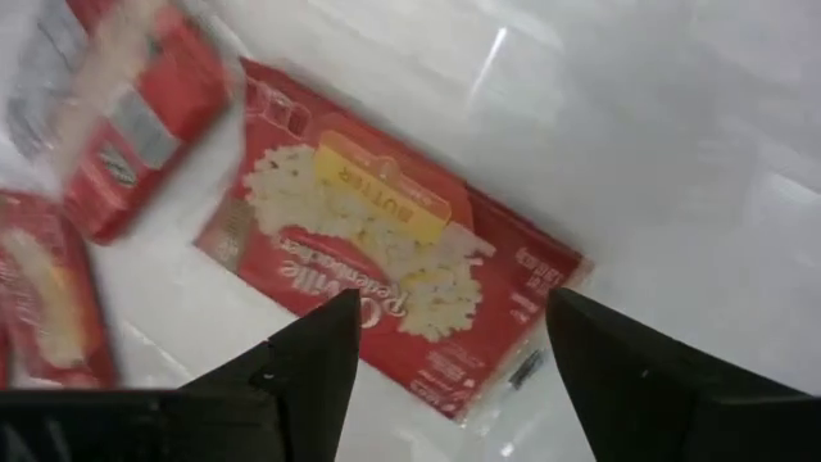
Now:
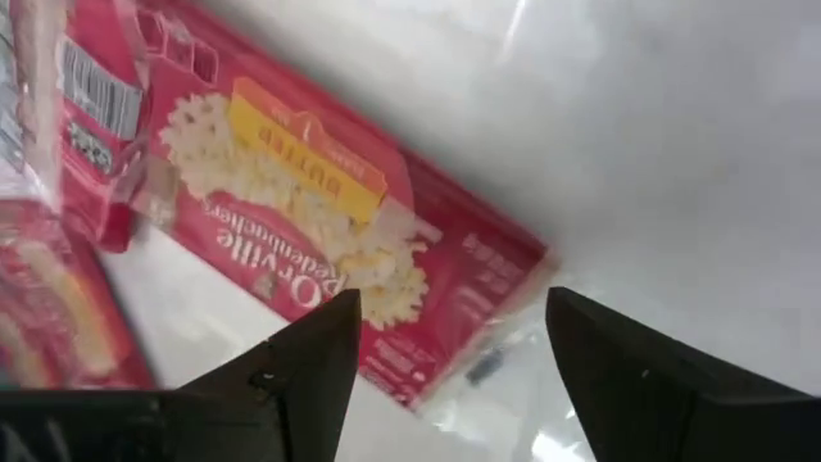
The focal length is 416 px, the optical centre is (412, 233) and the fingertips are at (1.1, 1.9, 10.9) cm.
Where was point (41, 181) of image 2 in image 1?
[50, 180]
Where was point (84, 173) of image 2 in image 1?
[99, 180]
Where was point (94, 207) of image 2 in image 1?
[97, 206]
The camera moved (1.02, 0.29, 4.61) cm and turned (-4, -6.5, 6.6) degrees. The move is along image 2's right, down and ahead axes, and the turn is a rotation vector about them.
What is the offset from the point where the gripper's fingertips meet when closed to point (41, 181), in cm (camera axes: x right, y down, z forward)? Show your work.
In image 1: (50, 180)
Lens distortion: small
With the camera's turn undone = (50, 180) rotated by (4, 6.5, -6.6) degrees = (119, 192)
Parallax in x = 119 - 41 = 78 px
Pixels from centre = 119 - 412 = -293 px
Depth = (focal length * move right - pixels from centre * move ahead) / parallax = (416 * 1.02 - (-293) * 4.61) / 78 = (424.32 - (-1350.73)) / 78 = 1775.05 / 78 = 22.8 cm
Right of the camera ≈ -20.6 cm
Down from the camera ≈ -2.9 cm
From the fingertips = (right, down, depth) - fingertips = (-20.6, -2.9, 22.8) - (1.1, 1.9, 10.9) = (-21.7, -4.8, 11.9) cm
If I closed now, would that point be between the fingertips? no
